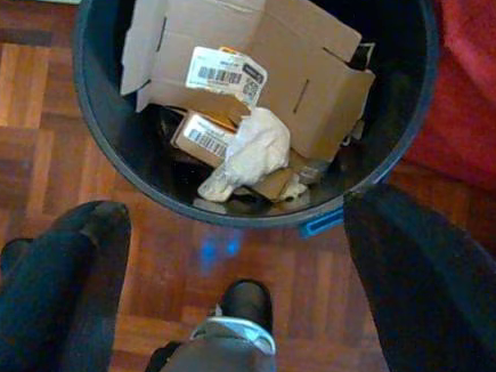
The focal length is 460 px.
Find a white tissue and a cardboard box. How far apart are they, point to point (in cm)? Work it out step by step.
White tissue: pixel (258, 150), depth ≈ 45.3 cm
Cardboard box: pixel (204, 9), depth ≈ 46.9 cm
Difference across the image ≈ 15.5 cm
Depth difference = 46.9 − 45.3 = 1.6 cm
Straight-line distance = √(difference across the image² + depth difference²) = √(15.5² + 1.6²) = 15.6 cm
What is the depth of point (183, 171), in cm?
48.4
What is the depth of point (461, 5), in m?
0.340
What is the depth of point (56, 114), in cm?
69.1
